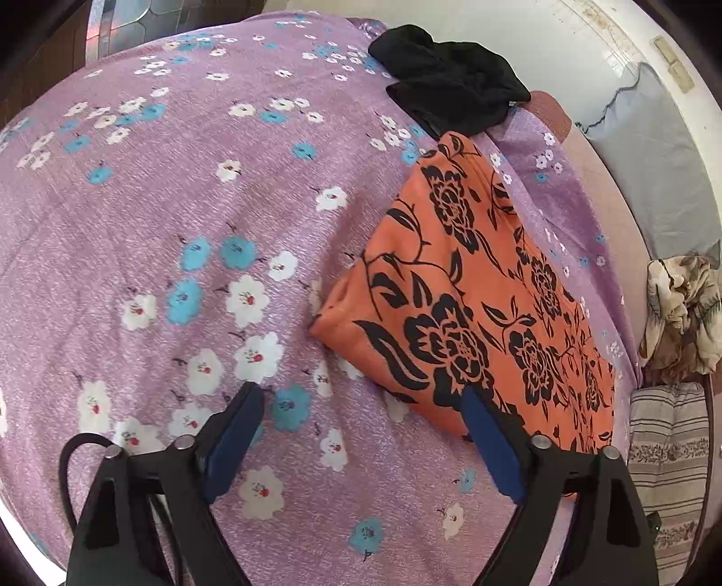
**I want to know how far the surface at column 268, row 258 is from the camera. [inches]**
5.7

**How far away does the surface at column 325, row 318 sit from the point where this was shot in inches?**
5.0

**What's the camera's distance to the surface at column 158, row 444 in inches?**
3.3

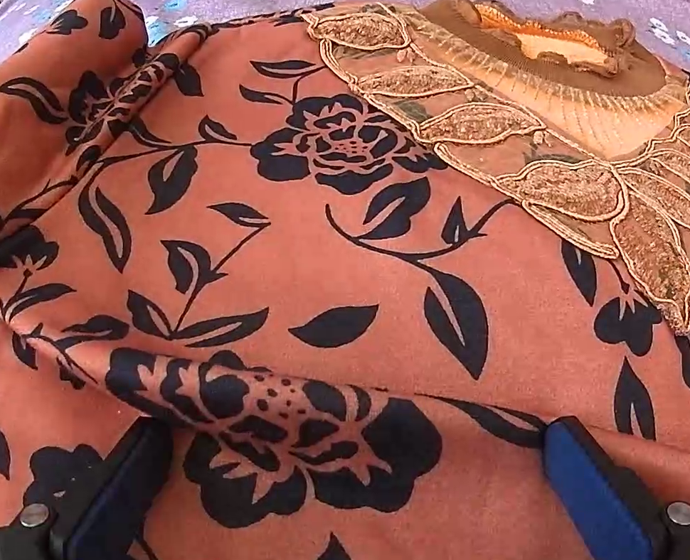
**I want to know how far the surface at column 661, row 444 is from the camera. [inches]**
3.9

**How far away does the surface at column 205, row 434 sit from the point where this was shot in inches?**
4.4

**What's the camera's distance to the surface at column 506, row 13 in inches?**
9.2

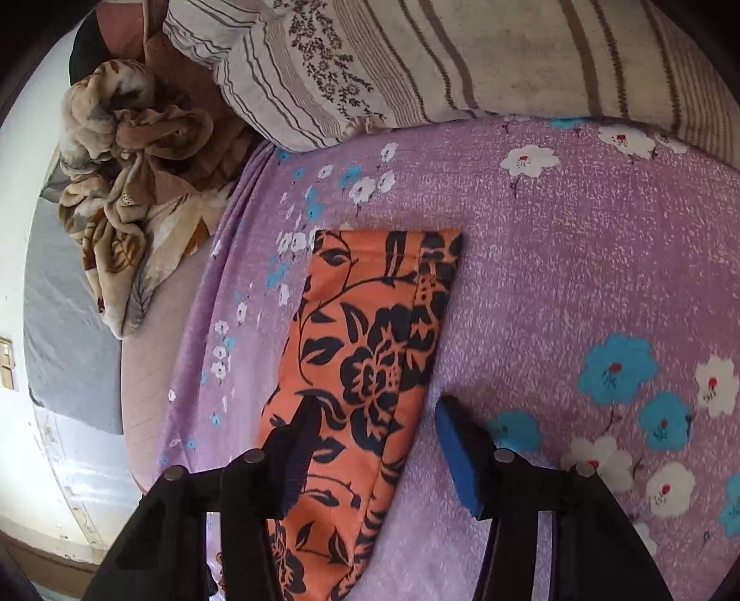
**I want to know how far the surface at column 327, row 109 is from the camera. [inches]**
7.4

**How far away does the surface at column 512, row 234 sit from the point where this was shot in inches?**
4.1

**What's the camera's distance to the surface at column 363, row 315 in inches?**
5.8

